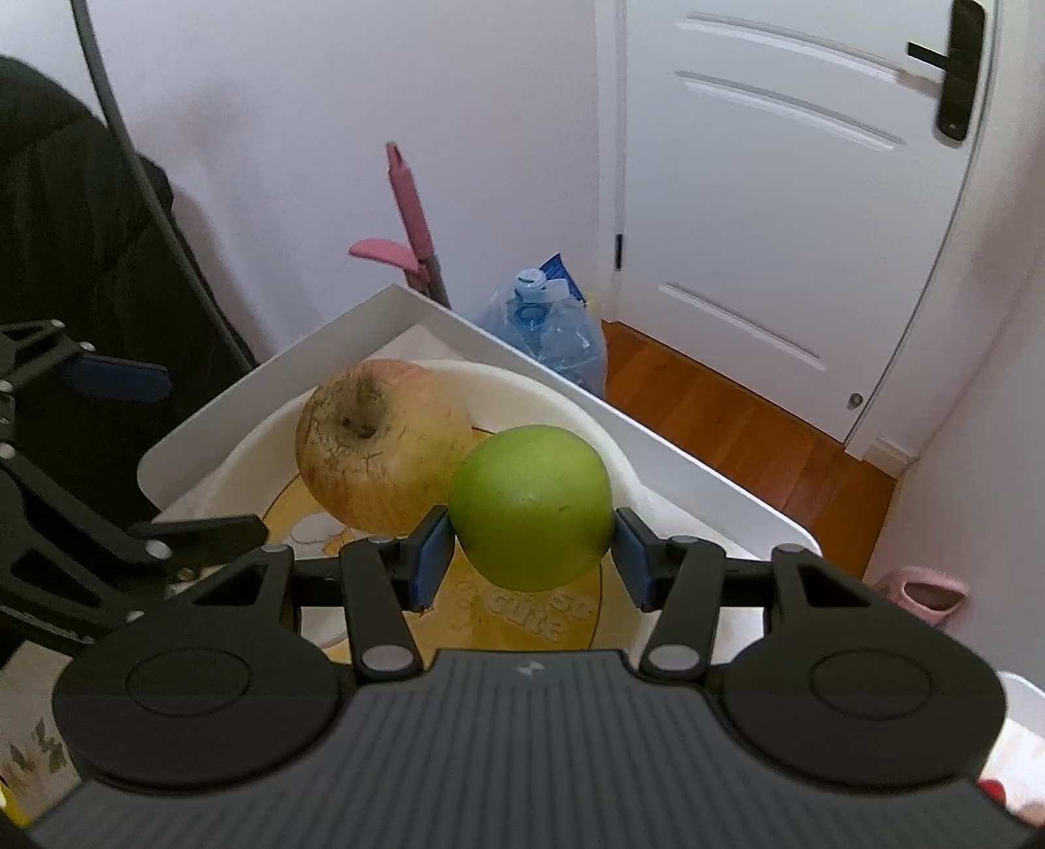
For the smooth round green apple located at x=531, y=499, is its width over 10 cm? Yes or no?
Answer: no
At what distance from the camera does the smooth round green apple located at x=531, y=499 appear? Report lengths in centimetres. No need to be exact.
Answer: 12 cm
